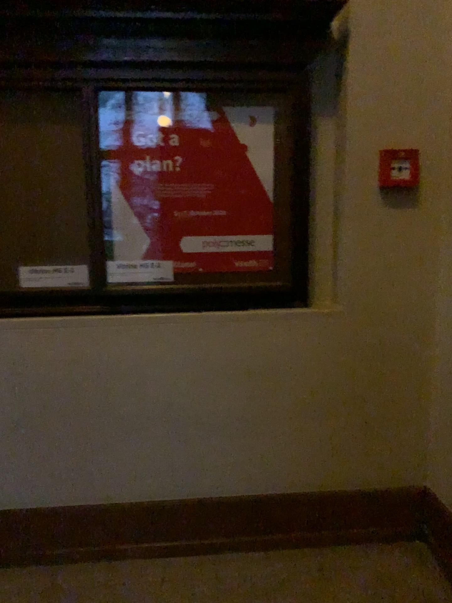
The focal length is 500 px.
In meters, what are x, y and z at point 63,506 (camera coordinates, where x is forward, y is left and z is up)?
(1.96, 0.64, -0.83)

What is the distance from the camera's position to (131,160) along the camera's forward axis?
6.22 feet

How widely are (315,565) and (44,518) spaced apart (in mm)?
1062

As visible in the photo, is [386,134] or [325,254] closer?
[386,134]

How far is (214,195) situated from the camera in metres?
1.94

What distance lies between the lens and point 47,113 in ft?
6.07

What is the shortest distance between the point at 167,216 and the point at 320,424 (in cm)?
102

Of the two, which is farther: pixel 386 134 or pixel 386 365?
pixel 386 365

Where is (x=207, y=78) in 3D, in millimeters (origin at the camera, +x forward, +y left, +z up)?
(1797, 64, 783)

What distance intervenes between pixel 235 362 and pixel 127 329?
1.42 feet

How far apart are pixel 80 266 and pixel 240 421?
87 centimetres

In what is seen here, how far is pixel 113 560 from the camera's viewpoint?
1.93 metres

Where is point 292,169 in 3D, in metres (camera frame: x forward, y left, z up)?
(1.87, -0.25, 0.47)

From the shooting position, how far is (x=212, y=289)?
6.22ft

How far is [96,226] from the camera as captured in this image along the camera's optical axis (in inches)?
75.0

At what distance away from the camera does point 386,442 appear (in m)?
2.03

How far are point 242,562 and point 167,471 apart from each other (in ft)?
1.48

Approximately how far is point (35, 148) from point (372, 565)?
2024 mm

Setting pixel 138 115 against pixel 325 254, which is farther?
pixel 325 254

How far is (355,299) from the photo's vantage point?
1922mm

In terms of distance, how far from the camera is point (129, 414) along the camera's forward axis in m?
1.92
